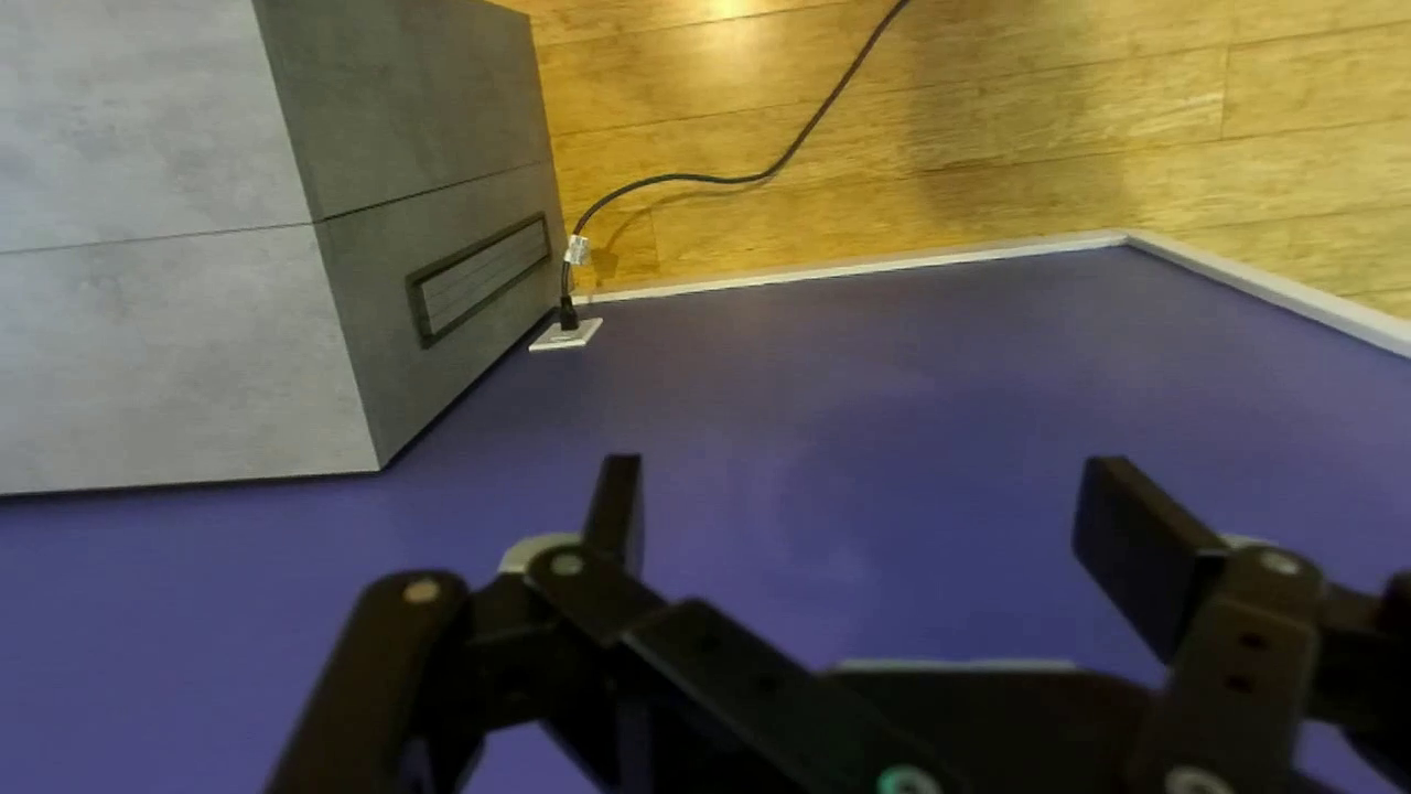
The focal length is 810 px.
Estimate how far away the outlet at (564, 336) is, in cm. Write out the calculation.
Physical span ~ 8.9 cm
Edge pixels: (534, 342), (596, 330)
Apparent span = sqrt((596 - 534)**2 + (342 - 330)**2) = 63 px
Depth = focal length * physical span / apparent span = 810 * 8.9 / 63 = 114.4 cm
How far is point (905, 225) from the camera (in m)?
1.340
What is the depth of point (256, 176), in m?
0.623
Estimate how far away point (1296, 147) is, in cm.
125.6
